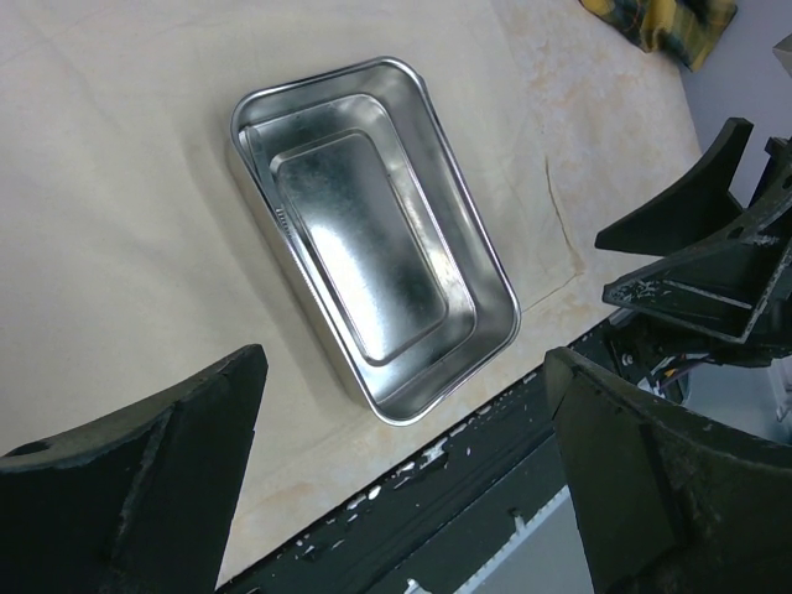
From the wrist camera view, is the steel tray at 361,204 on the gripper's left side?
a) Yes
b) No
a
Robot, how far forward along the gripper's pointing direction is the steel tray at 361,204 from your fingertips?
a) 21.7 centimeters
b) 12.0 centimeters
a
